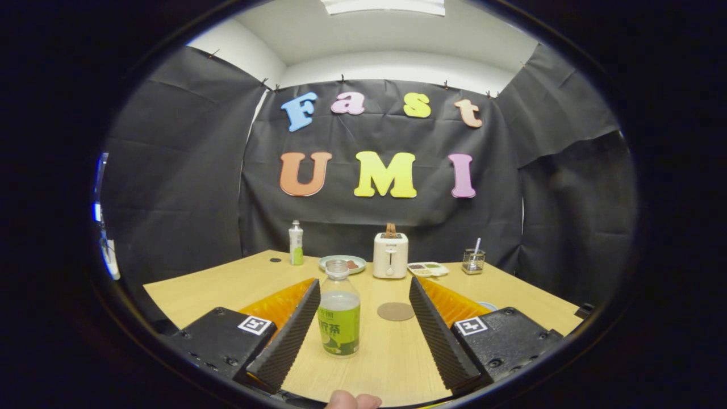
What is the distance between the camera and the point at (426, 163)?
The depth is 96.4 cm.

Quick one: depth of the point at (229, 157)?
76.6 cm or so.

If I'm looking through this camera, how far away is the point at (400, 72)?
It's 101.9 cm away.

